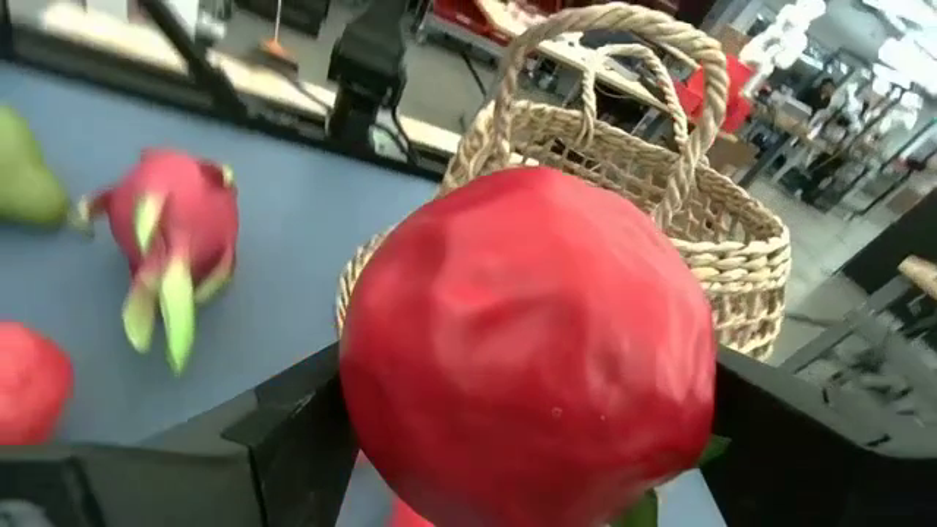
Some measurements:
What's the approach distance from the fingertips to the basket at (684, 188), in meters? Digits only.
0.150
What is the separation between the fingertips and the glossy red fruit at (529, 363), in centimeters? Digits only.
5.1
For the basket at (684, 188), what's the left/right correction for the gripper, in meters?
right 0.101
